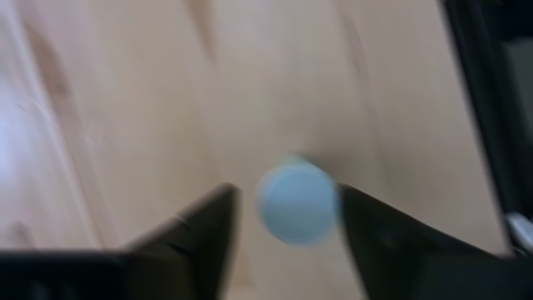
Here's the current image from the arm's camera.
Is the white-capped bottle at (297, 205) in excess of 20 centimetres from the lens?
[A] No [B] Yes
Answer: A
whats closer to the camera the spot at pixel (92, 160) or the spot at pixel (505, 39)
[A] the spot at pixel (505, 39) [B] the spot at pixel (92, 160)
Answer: A
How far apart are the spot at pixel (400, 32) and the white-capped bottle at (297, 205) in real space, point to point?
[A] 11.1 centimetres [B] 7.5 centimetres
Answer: A
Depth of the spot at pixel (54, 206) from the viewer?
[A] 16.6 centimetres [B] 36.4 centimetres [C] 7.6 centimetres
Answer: A
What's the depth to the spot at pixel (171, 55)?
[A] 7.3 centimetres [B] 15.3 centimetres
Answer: B
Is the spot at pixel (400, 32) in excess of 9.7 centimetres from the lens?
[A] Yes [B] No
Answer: A
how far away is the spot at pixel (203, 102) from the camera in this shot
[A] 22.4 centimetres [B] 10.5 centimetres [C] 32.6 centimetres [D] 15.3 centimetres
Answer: D
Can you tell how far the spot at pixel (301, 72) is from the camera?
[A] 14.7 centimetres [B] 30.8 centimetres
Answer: A
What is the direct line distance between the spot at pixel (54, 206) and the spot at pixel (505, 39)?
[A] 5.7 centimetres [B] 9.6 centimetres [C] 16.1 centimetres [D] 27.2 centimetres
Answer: D
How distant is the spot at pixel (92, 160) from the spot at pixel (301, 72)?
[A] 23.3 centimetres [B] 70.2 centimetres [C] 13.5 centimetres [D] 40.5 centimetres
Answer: C
